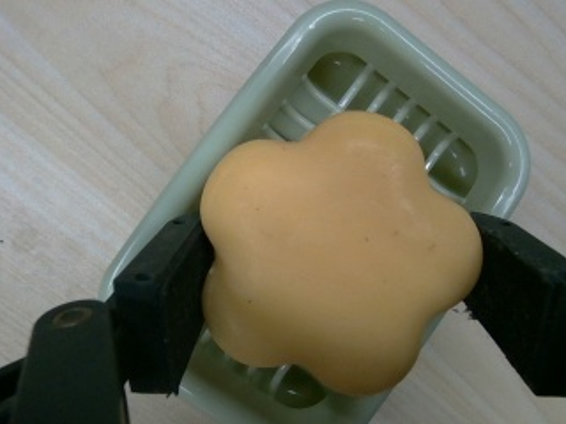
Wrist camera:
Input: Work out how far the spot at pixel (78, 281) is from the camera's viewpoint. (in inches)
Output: 5.3 inches, roughly.
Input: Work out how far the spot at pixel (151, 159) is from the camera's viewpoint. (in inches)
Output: 5.3 inches, roughly.
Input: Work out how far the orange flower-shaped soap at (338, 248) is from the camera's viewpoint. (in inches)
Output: 2.9 inches, roughly.
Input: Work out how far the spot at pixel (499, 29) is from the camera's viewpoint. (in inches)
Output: 5.7 inches, roughly.
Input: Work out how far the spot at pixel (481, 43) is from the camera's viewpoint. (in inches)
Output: 5.7 inches, roughly.
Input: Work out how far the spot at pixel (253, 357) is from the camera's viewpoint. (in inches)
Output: 3.2 inches, roughly.
